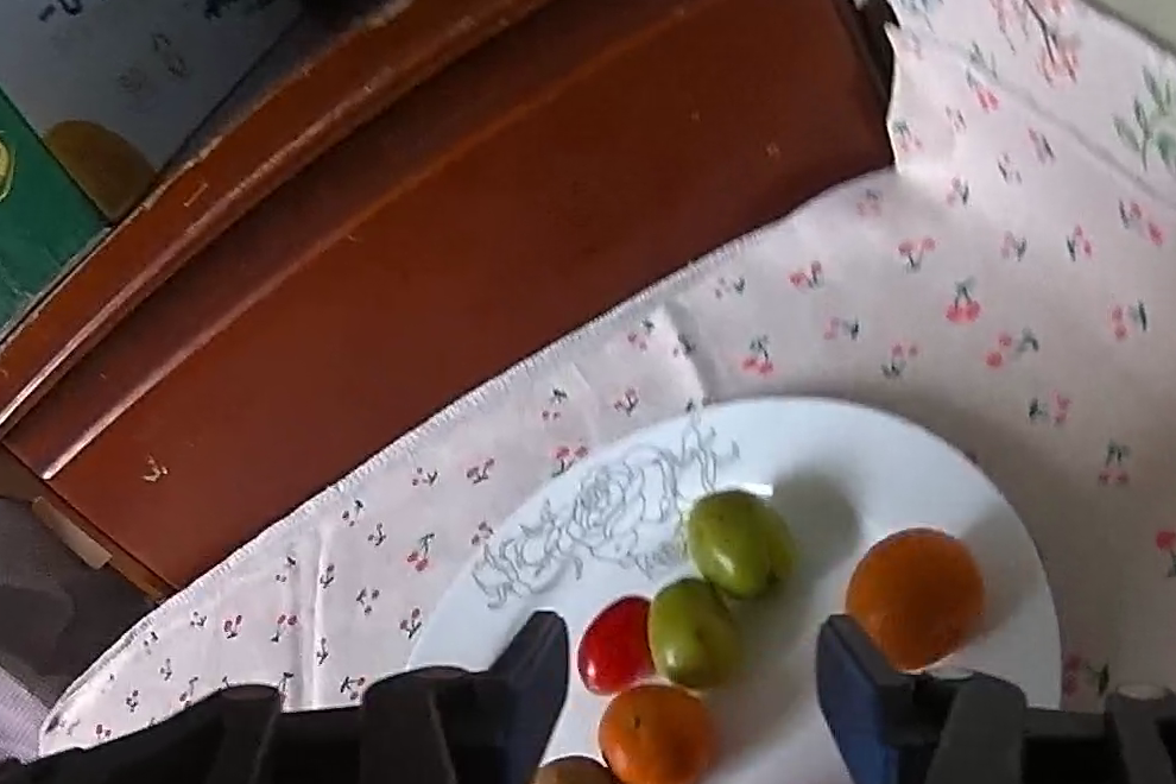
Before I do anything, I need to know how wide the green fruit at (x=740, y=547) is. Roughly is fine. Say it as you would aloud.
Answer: One inch.
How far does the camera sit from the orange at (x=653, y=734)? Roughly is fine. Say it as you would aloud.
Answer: Eight inches.
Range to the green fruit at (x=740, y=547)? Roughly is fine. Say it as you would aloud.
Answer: Nine inches.
